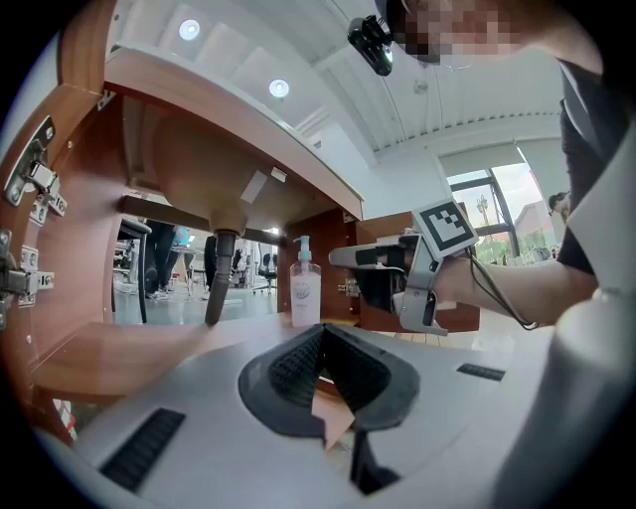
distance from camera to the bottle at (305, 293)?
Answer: 0.287 m or so.
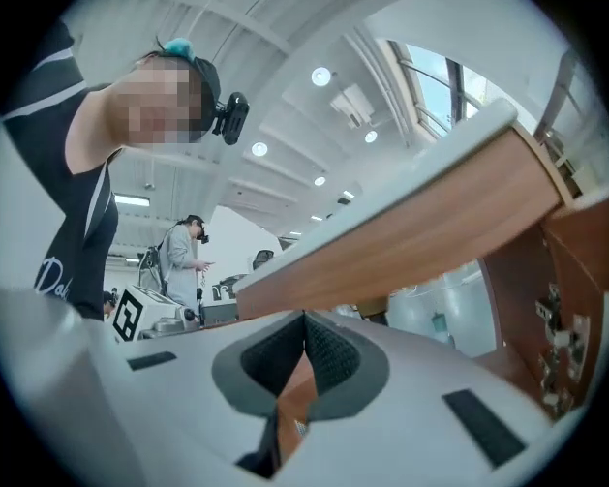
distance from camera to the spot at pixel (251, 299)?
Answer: 0.304 m or so.
